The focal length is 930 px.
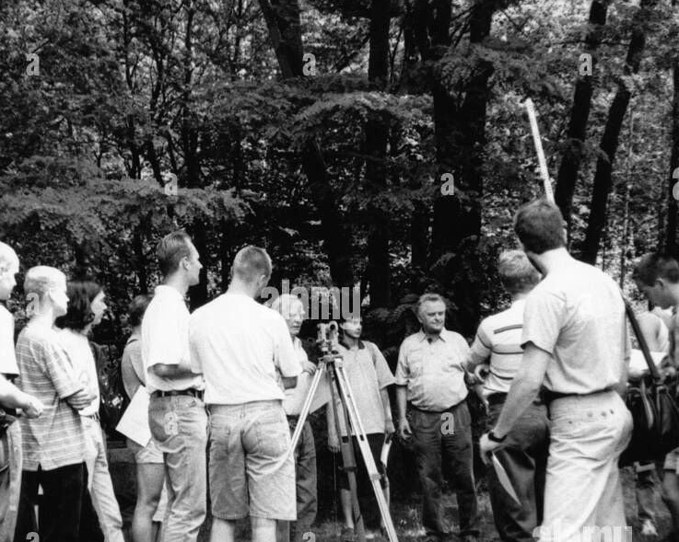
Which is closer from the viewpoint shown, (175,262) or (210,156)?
(175,262)

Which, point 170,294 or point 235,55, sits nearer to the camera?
point 170,294

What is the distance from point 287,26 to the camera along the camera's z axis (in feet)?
33.0

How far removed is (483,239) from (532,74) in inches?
65.8

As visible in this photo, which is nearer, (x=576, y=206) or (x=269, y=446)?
(x=269, y=446)

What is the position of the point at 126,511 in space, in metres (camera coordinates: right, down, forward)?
(-1.82, 2.06, 7.83)

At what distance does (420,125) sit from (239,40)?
3.62 meters

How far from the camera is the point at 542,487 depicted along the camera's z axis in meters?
5.36

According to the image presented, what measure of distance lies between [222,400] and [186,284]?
0.78 metres

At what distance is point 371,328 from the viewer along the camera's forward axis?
359 inches

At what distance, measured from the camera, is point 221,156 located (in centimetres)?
1075

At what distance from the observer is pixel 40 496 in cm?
510

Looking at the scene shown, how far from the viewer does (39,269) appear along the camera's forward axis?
516 cm

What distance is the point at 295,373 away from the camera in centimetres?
514

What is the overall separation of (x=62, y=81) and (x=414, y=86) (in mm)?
3267

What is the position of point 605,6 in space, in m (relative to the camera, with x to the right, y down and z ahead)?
(2.57, -2.54, 9.36)

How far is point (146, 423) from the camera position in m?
5.67

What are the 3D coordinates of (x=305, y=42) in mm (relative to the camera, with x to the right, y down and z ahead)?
(-384, -2522, 10612)

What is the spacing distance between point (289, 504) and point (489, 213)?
6.01 m

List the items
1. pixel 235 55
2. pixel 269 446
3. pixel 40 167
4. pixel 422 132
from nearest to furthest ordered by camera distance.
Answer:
pixel 269 446, pixel 40 167, pixel 422 132, pixel 235 55

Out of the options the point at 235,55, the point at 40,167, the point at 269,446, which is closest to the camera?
the point at 269,446

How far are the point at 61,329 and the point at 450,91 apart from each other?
537 cm

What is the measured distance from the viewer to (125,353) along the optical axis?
6.48 meters
